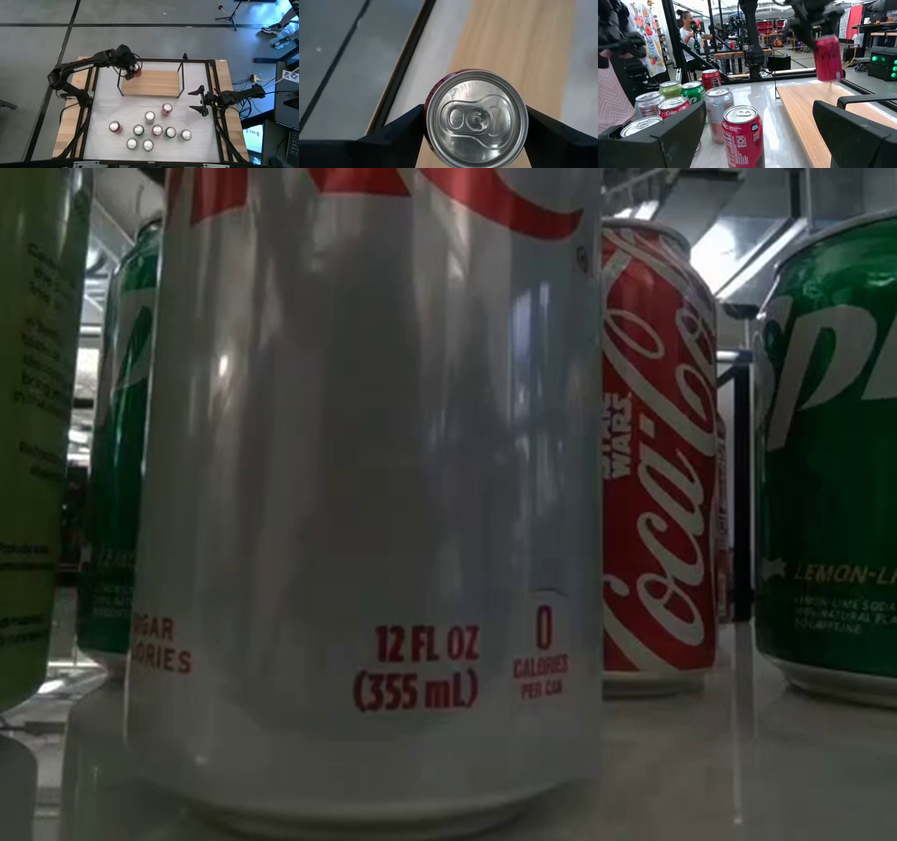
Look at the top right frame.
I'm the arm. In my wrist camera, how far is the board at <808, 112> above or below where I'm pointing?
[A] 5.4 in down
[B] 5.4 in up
[A] 5.4 in down

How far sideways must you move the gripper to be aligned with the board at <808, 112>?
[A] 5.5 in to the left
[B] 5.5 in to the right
[B] 5.5 in to the right

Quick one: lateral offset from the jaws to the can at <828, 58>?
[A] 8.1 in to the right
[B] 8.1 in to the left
[A] 8.1 in to the right

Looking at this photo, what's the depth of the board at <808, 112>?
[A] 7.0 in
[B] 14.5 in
[B] 14.5 in

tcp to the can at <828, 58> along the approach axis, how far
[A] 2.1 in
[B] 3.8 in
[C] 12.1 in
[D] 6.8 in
[C] 12.1 in

